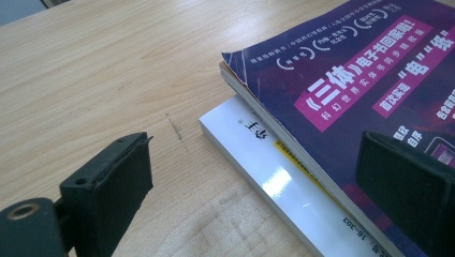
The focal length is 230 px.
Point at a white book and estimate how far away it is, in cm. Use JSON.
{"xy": [334, 236], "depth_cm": 11.4}
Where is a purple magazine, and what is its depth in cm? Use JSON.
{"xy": [351, 75], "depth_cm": 15.0}
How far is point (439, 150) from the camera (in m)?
0.12
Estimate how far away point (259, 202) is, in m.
0.14
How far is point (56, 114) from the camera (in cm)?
20.0
